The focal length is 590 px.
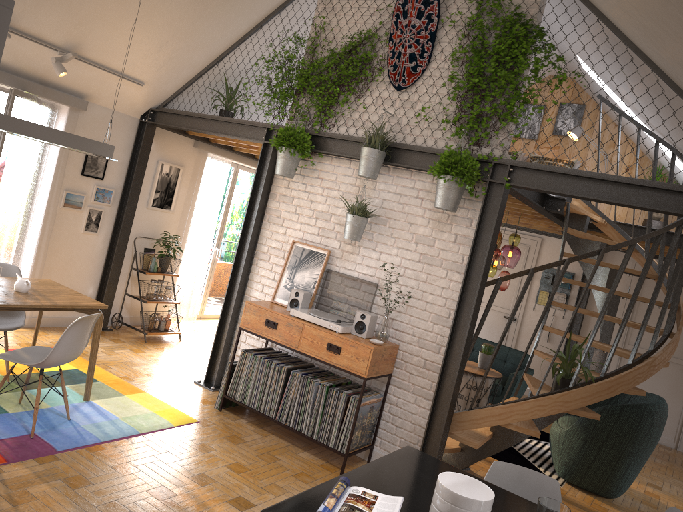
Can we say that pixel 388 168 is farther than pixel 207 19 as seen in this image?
No

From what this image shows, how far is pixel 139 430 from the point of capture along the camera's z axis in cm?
418

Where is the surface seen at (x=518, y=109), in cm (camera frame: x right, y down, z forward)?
(131, -90, 438)

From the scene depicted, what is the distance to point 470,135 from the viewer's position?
4550mm

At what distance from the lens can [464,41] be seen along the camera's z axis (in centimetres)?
471

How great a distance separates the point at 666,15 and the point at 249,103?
16.0ft

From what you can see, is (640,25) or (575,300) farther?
(575,300)

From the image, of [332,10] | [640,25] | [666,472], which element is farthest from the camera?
[666,472]

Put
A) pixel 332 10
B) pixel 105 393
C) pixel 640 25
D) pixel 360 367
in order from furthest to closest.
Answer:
pixel 332 10
pixel 105 393
pixel 360 367
pixel 640 25

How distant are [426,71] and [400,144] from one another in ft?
2.08

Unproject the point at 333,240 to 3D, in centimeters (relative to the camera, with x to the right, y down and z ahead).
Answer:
(-7, 8, 513)

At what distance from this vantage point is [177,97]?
20.9ft

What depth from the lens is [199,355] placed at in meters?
6.52

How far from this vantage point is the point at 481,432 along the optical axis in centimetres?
474

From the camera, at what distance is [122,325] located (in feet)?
22.8

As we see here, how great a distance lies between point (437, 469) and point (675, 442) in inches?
269

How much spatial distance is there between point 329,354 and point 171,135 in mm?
3750

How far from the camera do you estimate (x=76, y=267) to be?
6295 mm

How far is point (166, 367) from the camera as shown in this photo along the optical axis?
5811 millimetres

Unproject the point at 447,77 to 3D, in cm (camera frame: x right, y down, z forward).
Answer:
(85, -124, 476)

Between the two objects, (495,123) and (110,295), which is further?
(110,295)

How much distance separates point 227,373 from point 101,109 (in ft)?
10.3

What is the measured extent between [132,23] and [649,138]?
5612 mm
